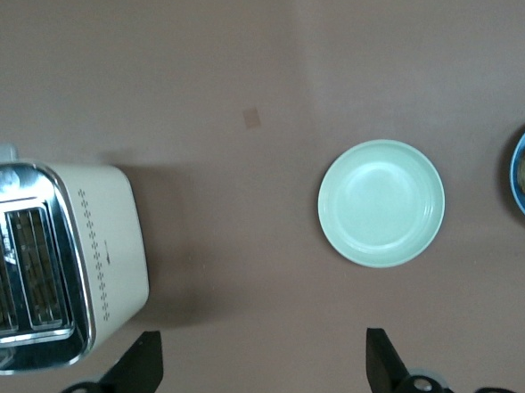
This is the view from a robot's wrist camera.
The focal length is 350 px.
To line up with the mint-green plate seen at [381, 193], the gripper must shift right.
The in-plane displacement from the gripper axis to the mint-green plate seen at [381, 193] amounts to 0.159 meters right and 0.049 meters up.
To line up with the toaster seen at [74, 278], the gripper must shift left.
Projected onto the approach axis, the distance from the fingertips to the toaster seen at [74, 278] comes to 0.230 meters.
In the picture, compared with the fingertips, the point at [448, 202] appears higher.
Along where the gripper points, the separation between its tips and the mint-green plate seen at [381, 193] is 0.398 meters.
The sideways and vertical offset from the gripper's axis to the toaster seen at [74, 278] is 0.238 meters left and 0.041 meters down.
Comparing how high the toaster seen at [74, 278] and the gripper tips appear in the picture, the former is higher.
